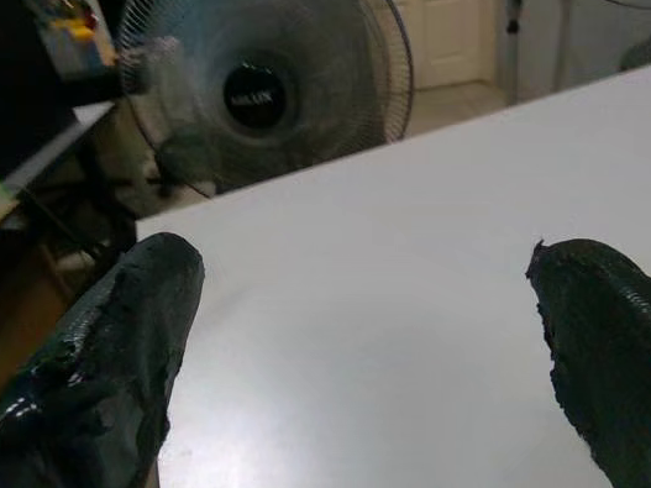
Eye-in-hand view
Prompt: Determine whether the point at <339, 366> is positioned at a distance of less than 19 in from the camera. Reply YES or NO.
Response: YES

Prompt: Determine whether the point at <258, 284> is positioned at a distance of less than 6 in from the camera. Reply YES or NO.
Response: NO

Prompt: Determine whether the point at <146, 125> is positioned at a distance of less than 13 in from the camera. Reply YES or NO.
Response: NO

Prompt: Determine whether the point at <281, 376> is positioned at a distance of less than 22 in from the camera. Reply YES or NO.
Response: YES

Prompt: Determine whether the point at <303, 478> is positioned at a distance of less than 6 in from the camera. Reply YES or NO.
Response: NO

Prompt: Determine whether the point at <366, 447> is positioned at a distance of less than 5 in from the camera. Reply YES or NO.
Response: NO

